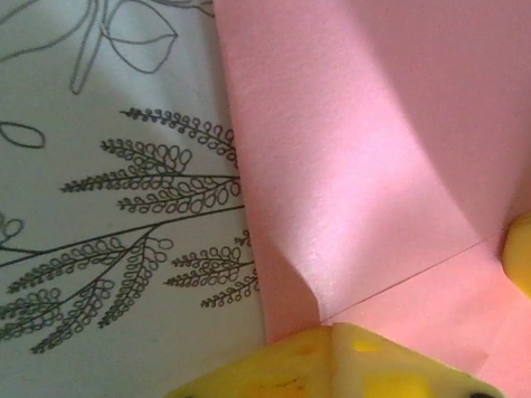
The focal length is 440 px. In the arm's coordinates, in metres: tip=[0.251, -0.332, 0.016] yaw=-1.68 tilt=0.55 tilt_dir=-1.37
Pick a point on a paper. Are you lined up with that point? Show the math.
Paper: pixel (105, 226)
Going straight down, the gripper lands at: (331, 345)
Offset right in the picture ≈ -0.039 m
Offset up in the picture ≈ 0.036 m
Picture right, in the arm's axes = (cos(yaw), sin(yaw)) = (cos(-1.68), sin(-1.68)) = (-0.109, -0.994)
Picture up, in the arm's axes = (-sin(yaw), cos(yaw)) = (0.994, -0.109)
Move = offset right · picture right + offset up · picture up = -0.039 · (-0.109, -0.994) + 0.036 · (0.994, -0.109) = (0.040, 0.035) m
New position = tip + move = (0.251, -0.332) + (0.040, 0.035) = (0.291, -0.297) m
Length of the move = √(0.040² + 0.035²) = 0.053 m
Lined up (within 0.02 m)? 0.053 ≥ 0.02, so no
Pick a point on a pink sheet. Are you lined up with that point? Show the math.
Pink sheet: pixel (408, 58)
Going straight down, the gripper lands at: (331, 345)
Offset right in the picture ≈ 0.016 m
Offset up in the picture ≈ 0.060 m
Picture right, in the arm's axes = (cos(yaw), sin(yaw)) = (cos(-1.68), sin(-1.68)) = (-0.109, -0.994)
Picture up, in the arm's axes = (-sin(yaw), cos(yaw)) = (0.994, -0.109)
Move = offset right · picture right + offset up · picture up = 0.016 · (-0.109, -0.994) + 0.060 · (0.994, -0.109) = (0.058, -0.022) m
New position = tip + move = (0.251, -0.332) + (0.058, -0.022) = (0.309, -0.354) m
Length of the move = √(0.058² + (-0.022)²) = 0.062 m
Lined up (within 0.02 m)? 0.062 ≥ 0.02, so no
